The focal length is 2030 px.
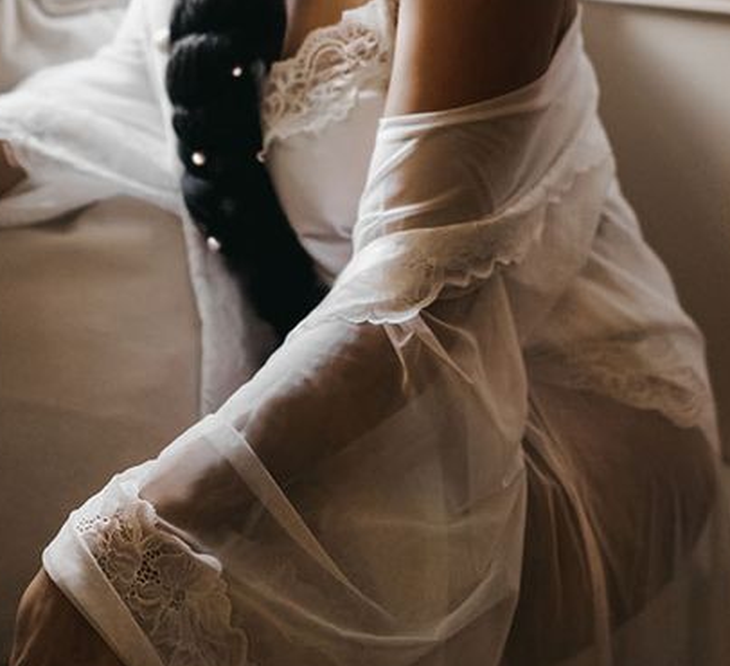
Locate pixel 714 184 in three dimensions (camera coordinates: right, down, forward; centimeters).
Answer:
(34, -15, 199)

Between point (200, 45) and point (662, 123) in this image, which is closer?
point (200, 45)

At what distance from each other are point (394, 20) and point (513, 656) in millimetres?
487

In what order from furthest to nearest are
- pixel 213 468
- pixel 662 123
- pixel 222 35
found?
pixel 662 123
pixel 222 35
pixel 213 468

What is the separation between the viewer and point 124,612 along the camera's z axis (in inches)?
52.6

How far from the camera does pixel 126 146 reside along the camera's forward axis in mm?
1785

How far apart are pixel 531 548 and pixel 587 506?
0.26 feet

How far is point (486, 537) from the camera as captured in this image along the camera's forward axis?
58.1 inches

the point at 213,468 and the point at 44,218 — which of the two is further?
the point at 44,218

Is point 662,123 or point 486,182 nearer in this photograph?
point 486,182

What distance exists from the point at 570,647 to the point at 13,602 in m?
0.47

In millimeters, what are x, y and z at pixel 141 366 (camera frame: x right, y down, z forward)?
(-191, 28, 1731)

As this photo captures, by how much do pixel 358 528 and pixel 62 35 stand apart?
77 cm

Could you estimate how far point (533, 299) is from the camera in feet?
5.25

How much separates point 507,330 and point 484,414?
8cm

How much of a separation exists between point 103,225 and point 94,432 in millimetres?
196

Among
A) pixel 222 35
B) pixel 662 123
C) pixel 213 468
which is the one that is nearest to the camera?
pixel 213 468

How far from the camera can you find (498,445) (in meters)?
1.49

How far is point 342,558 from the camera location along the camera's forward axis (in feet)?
4.68

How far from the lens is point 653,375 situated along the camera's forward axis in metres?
1.68

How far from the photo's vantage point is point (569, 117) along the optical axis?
1.60 metres

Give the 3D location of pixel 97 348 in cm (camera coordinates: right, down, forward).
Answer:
(-23, 1, 173)

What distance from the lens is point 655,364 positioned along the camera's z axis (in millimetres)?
1690
